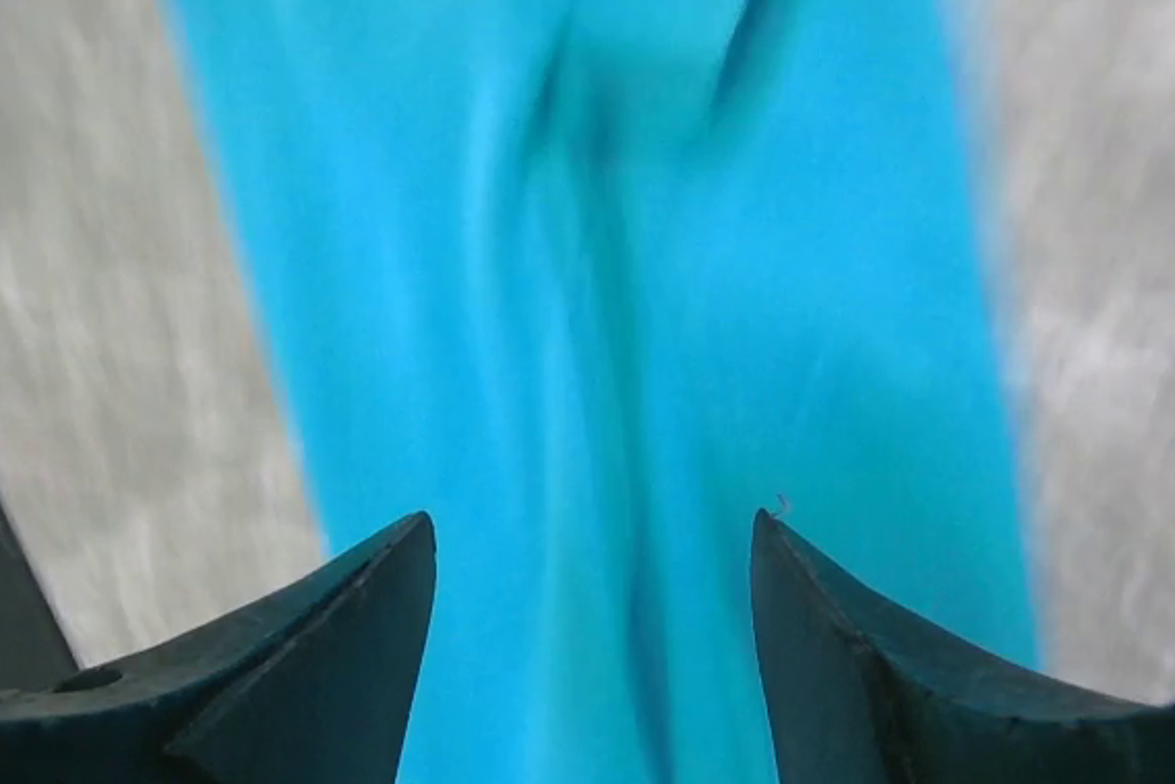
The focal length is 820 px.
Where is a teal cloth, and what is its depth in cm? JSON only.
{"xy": [605, 220], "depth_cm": 23.5}
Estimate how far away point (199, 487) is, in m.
0.29
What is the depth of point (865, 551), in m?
0.24
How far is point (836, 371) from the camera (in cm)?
22.9
